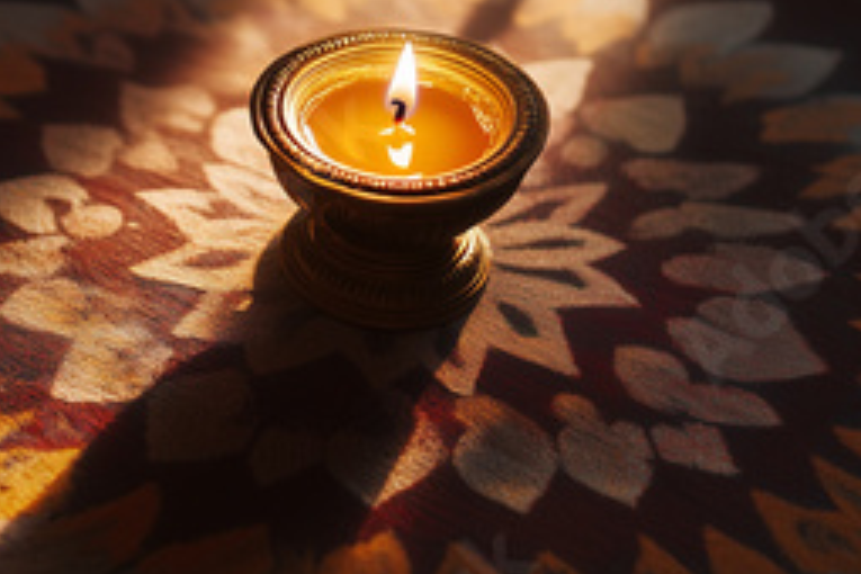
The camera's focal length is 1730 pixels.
100 millimetres wide hole, the brass diya pass or not
True or false?
true

Give me the longest visible dimension of the lamp pedestal base. (Unit: millimetres)
Maybe 51 millimetres.

How far away from the viewer does the lamp pedestal base sit? (Unit: millimetres)
432 millimetres or so.

